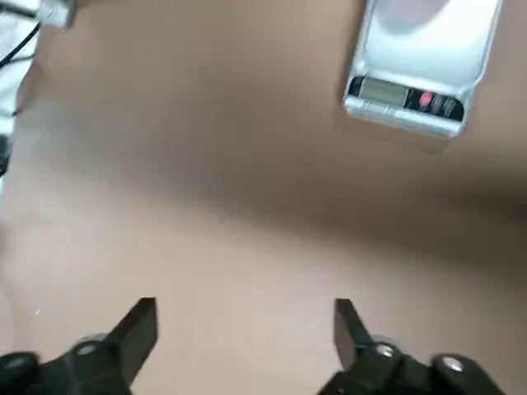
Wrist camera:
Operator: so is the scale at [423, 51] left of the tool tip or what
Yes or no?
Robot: No.
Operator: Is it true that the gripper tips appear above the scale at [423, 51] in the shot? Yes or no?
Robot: No.
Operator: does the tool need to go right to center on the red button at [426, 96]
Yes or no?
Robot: Yes.
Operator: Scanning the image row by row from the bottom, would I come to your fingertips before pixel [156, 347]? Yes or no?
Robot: No.
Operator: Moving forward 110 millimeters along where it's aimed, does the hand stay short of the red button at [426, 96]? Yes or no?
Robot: Yes.
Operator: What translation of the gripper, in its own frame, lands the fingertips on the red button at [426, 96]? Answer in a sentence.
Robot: The gripper should go 19.9 centimeters to the right, 14.8 centimeters up and 25.0 centimeters forward.
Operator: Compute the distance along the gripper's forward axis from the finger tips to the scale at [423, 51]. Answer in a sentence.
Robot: The approach-axis offset between the TCP and the scale at [423, 51] is 24.1 centimeters.
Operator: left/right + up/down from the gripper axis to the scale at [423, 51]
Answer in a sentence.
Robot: Move the gripper 18.8 centimeters to the right and 19.7 centimeters up.
